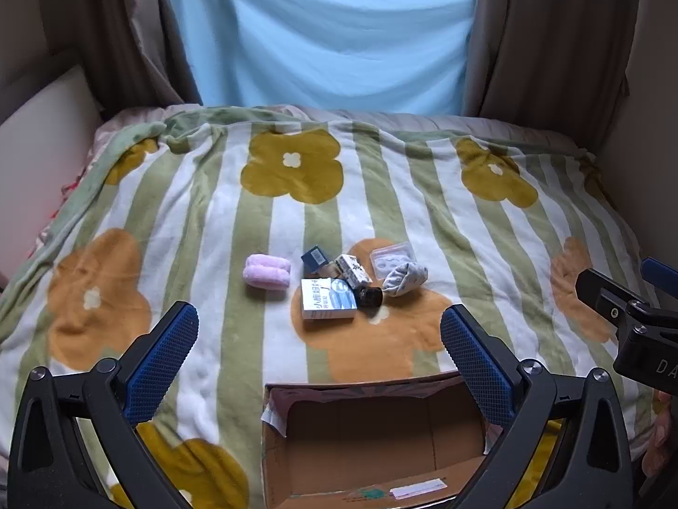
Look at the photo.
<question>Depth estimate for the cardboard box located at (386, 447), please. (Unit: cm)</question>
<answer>31.0cm.</answer>
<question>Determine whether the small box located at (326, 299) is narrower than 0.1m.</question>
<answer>Yes.</answer>
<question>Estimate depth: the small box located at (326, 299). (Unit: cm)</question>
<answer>44.7cm.</answer>
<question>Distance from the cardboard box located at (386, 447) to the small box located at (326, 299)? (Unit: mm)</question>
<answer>254mm.</answer>
